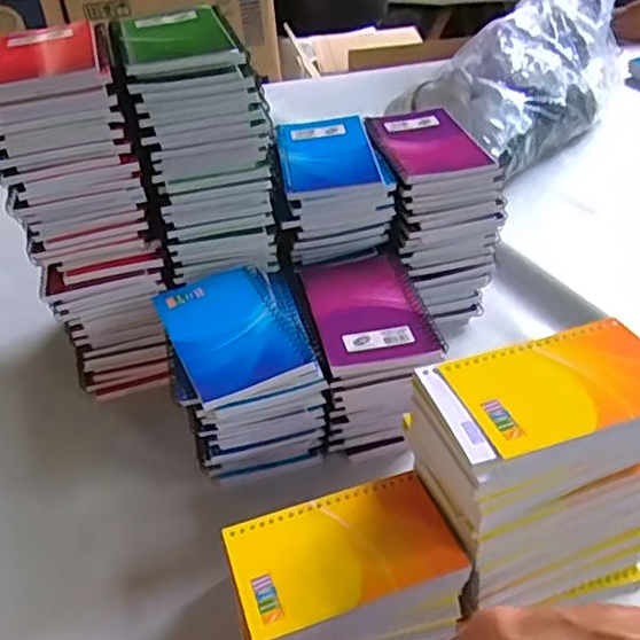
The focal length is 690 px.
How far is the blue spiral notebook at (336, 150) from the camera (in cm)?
60.2
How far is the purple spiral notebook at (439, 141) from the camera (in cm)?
61.5
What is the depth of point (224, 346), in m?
0.49
